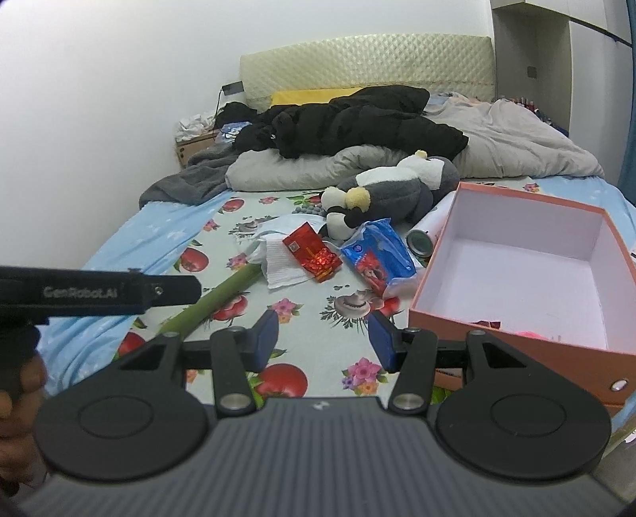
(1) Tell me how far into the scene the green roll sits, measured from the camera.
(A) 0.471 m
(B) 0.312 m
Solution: A
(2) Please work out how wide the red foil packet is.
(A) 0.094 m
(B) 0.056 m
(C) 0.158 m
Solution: B
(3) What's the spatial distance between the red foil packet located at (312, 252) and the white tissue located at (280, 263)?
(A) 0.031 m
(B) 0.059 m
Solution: B
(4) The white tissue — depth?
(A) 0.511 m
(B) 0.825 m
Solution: A
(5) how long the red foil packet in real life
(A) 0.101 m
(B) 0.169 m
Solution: A
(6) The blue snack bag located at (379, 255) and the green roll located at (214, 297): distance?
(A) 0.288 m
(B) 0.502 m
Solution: A
